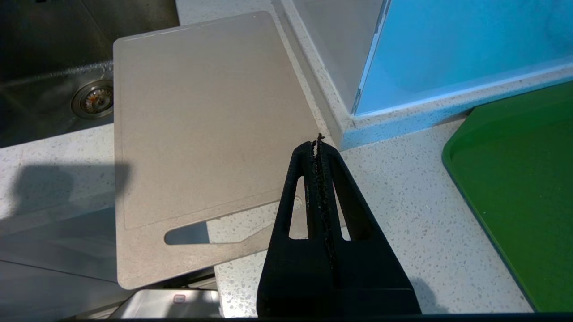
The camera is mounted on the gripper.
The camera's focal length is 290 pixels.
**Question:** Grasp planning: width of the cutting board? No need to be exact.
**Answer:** I'd estimate 24 cm.

